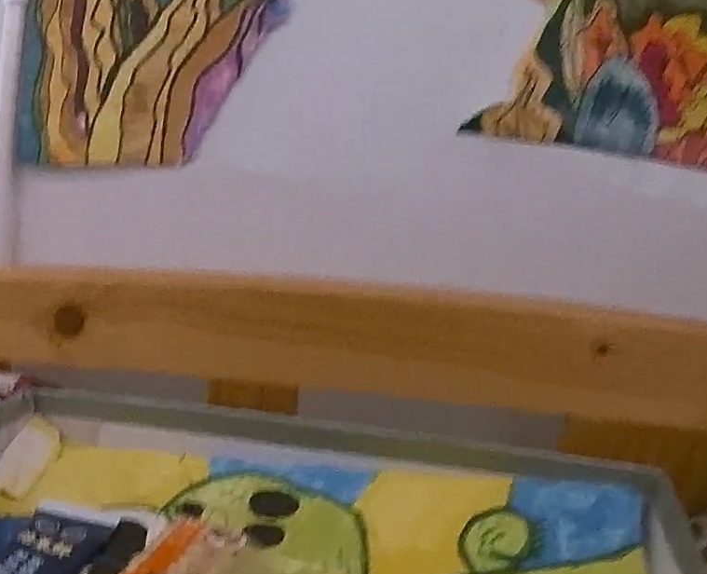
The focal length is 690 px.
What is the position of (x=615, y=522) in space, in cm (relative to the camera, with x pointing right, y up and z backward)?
(12.5, -10.5, -29.7)

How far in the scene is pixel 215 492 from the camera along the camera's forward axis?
0.327 meters

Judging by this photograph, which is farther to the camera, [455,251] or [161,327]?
[455,251]

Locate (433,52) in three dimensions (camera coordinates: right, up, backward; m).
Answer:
(0.047, 0.139, -0.393)

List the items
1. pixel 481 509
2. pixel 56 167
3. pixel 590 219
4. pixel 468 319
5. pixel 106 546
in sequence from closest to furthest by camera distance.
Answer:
pixel 106 546
pixel 481 509
pixel 468 319
pixel 590 219
pixel 56 167

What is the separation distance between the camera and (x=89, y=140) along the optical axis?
42.1 centimetres

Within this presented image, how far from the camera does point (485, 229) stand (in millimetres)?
398

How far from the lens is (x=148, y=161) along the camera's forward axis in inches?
16.53

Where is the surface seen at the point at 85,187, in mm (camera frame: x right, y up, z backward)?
(-171, 69, -427)

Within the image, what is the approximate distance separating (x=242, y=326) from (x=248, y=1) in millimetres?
205

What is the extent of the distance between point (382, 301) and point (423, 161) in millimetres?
103

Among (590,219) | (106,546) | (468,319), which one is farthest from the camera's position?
(590,219)

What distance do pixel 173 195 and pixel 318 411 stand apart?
16.7cm

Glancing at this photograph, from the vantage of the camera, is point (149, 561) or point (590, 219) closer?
point (149, 561)

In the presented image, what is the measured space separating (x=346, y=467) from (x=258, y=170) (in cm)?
18.5

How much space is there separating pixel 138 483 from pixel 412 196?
21.9 cm

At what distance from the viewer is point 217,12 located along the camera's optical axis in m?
0.405

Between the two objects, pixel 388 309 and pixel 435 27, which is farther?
pixel 435 27

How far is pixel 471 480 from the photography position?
12.85 inches

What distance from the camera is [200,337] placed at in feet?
1.170

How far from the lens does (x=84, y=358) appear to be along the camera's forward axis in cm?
36.6

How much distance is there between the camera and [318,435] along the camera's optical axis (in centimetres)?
34.4

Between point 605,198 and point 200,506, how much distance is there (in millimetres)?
280
